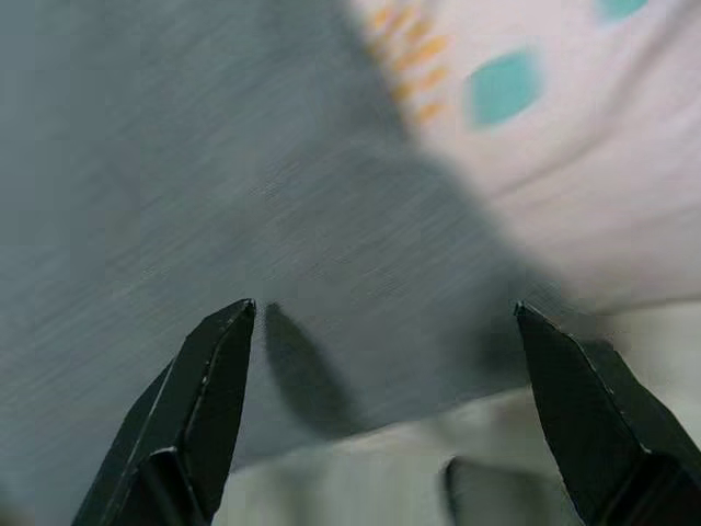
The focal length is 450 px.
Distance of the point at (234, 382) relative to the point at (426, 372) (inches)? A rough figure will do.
2

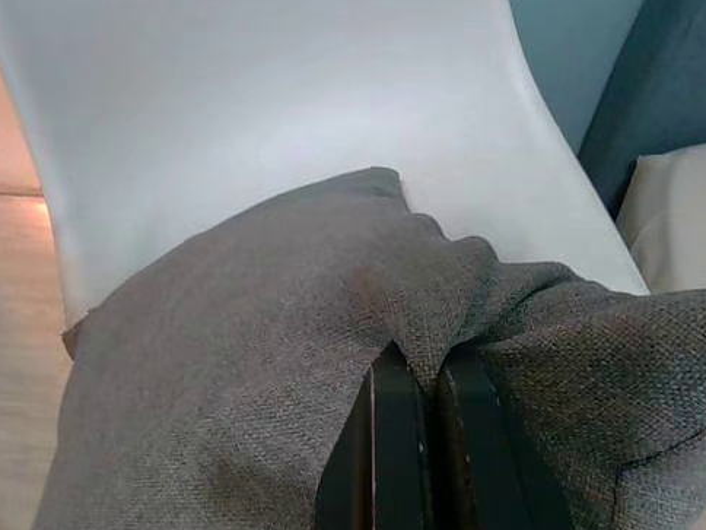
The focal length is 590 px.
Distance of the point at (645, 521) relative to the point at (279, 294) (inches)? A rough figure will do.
5

